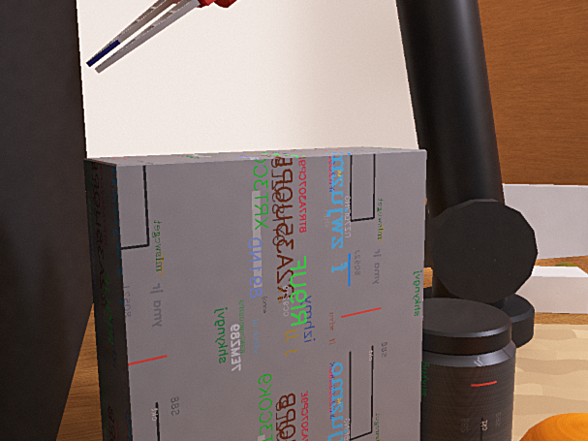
[INFO] the surface at (43, 213) range from camera (centimetres): 44.7
[INFO] the surface at (108, 387) distance to camera (centimetres): 31.1
[INFO] measured depth of the jar at (466, 377) (centimetres): 37.6
[INFO] depth to the surface at (385, 332) (centimetres): 35.5
[INFO] the surface at (311, 395) range from camera (centimetres): 33.2
